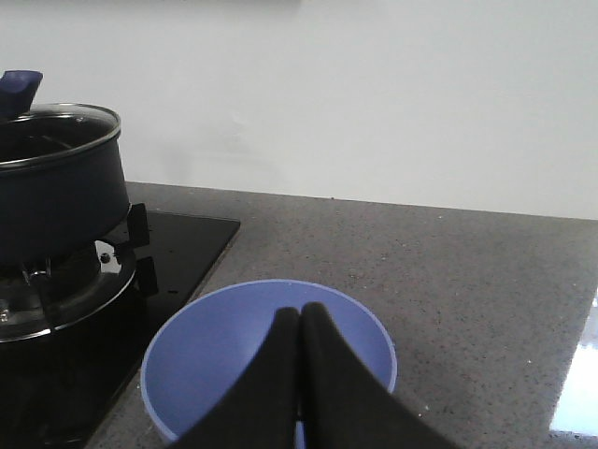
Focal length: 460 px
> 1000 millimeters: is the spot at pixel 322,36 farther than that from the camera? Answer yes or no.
no
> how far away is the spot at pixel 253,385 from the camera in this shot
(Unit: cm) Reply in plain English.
The distance from the camera to the spot at pixel 253,385 is 7.8 centimeters.
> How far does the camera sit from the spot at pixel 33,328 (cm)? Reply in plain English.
The spot at pixel 33,328 sits 38.2 centimeters from the camera.
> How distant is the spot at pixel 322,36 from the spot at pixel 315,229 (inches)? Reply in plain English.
The real-world distance between the spot at pixel 315,229 and the spot at pixel 322,36 is approximately 9.6 inches.
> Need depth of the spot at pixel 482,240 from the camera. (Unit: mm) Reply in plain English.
Measured from the camera, the spot at pixel 482,240 is 537 millimeters away.
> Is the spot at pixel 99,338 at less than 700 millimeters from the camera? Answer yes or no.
yes
